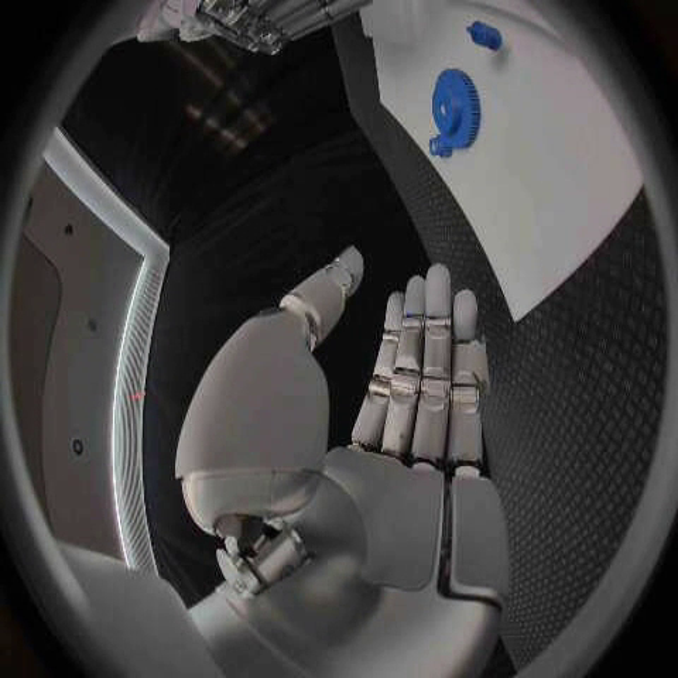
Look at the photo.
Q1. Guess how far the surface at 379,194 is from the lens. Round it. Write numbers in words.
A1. ninety centimetres

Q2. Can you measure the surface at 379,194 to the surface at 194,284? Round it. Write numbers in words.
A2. one hundred twenty-five centimetres

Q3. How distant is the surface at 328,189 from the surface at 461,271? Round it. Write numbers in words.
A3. one hundred centimetres

